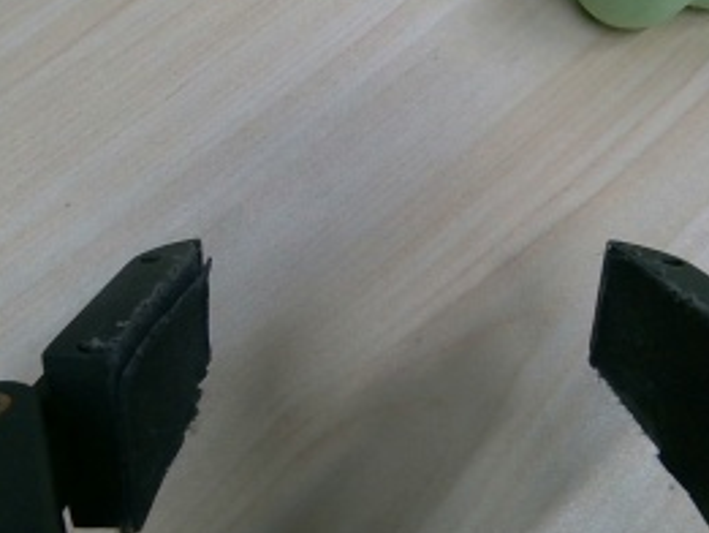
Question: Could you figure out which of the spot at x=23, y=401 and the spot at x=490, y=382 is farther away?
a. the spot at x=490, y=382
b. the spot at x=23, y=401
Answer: a

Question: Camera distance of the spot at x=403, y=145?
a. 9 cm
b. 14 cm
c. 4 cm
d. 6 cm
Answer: b

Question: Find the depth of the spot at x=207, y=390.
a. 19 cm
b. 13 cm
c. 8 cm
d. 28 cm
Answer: b

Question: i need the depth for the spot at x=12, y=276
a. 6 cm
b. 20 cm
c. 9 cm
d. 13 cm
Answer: d

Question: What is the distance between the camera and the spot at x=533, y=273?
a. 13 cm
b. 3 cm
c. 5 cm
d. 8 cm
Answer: a

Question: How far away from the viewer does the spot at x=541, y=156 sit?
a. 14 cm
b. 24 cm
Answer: a

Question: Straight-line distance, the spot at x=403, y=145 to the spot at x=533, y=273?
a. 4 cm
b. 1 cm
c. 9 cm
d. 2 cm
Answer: a

